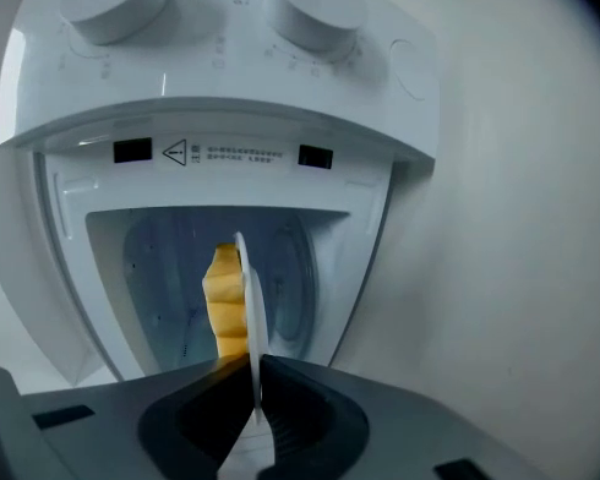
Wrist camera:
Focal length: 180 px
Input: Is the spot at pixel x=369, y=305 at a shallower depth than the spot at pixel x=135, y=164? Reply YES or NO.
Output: NO
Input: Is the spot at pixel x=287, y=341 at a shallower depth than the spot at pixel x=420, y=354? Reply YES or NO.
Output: NO
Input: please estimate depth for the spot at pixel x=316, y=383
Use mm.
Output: around 64 millimetres
